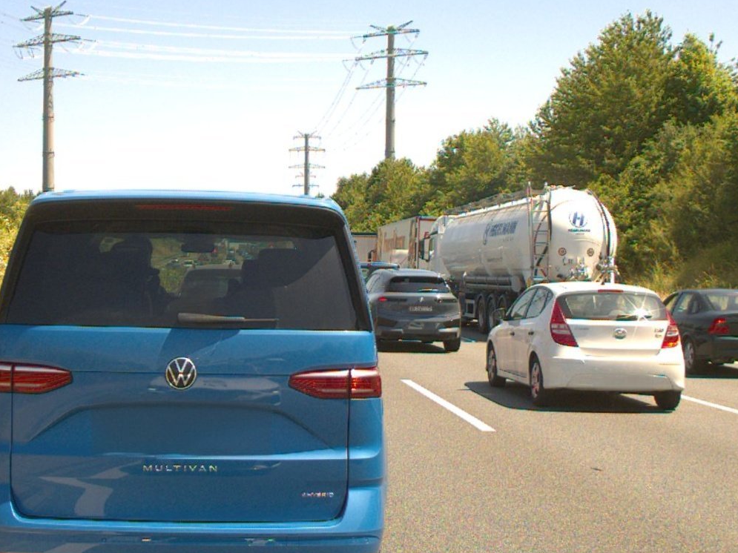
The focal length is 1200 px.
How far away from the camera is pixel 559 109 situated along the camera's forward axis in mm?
76761

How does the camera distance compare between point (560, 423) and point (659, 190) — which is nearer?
point (560, 423)

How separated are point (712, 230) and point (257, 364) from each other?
51998 mm

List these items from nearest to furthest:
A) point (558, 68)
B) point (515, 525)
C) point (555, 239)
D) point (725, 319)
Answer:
point (515, 525), point (725, 319), point (555, 239), point (558, 68)

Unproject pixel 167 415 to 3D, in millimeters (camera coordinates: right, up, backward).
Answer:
(-850, -558, -4994)

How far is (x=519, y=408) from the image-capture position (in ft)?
47.9

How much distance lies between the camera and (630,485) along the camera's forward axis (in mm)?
9135

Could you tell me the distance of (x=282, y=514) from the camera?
496cm

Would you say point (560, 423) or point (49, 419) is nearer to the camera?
point (49, 419)

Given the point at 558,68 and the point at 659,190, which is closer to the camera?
the point at 659,190

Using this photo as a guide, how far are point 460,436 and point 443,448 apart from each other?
86 cm

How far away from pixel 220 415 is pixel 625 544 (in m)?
3.01

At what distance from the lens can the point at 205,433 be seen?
16.2ft

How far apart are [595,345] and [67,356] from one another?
1026 cm

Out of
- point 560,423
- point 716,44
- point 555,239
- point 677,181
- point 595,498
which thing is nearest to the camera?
point 595,498

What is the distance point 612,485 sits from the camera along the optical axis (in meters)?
9.15

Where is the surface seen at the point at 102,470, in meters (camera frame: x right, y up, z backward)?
(-1.10, -0.76, -4.86)

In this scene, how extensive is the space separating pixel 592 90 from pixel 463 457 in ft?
196

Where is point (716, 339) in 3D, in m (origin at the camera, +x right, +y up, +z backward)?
(5.65, -0.98, -20.28)

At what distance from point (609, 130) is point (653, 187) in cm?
580

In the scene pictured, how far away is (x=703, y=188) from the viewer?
55638 mm

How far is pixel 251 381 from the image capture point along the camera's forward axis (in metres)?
4.97

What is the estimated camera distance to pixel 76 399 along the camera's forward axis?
485cm
